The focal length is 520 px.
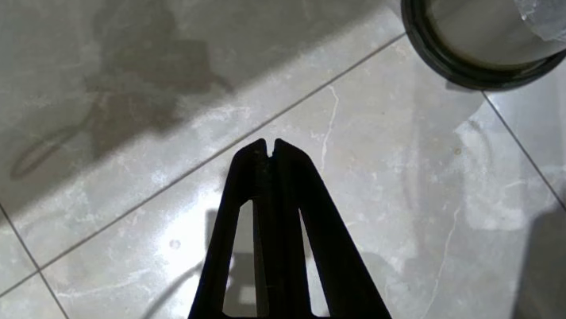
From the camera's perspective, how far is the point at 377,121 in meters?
0.70

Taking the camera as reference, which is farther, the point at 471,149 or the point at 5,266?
the point at 471,149

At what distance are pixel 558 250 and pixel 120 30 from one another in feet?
2.10

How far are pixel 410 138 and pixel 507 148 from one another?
126 mm

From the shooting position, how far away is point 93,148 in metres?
0.66

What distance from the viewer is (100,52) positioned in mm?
680

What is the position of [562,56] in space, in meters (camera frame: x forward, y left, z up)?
(0.713, -0.358, 0.131)

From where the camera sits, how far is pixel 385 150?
69.4 centimetres

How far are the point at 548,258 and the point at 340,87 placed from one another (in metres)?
0.34

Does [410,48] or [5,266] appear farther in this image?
[410,48]

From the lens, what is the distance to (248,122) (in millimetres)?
685

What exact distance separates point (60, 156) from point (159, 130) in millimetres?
135

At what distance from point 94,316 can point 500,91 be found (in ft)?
1.99

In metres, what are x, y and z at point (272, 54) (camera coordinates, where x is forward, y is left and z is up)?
(0.702, 0.016, 0.139)

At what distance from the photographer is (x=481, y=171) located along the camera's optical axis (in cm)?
70.0

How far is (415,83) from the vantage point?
2.334ft

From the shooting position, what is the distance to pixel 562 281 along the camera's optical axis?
68.6 cm

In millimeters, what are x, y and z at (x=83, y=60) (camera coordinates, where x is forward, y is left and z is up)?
(676, 269, 133)

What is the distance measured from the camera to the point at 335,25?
715mm

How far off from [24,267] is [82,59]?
0.939ft
